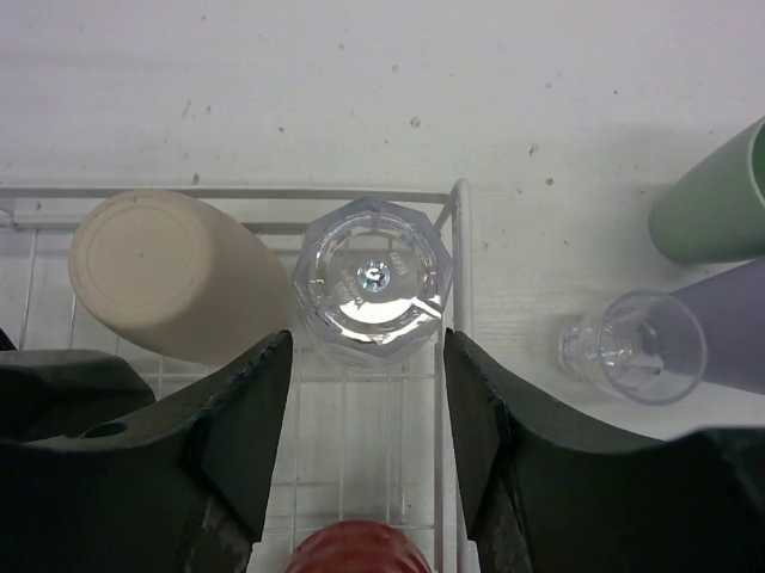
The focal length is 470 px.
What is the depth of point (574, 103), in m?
0.352
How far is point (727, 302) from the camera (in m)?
0.242
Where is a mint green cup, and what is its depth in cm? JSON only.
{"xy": [708, 220], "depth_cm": 27.6}
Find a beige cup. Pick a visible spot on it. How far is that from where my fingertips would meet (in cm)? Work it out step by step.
Where the fingertips would meet: at (364, 367), depth ≈ 14.8 cm
Beige cup: at (165, 269), depth ≈ 16.3 cm
Ahead = object depth - fingertip depth = 16.3 - 14.8 = 1.5 cm
Right of the fingertips ≈ -7.1 cm
Down from the fingertips ≈ -3.2 cm
Distance = sqrt(ahead^2 + right^2 + down^2) = sqrt(1.5^2 + (-7.1)^2 + (-3.2)^2) = 7.9 cm
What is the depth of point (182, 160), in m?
0.325
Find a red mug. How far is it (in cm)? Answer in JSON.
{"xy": [360, 546], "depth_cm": 21.0}
